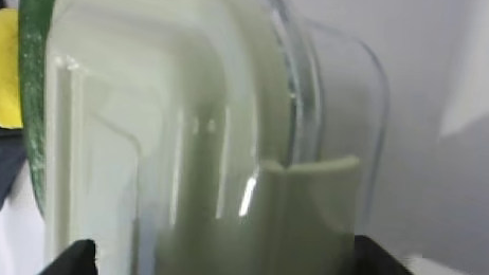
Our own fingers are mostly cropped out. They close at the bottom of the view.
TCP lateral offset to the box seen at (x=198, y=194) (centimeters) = left: 0.4
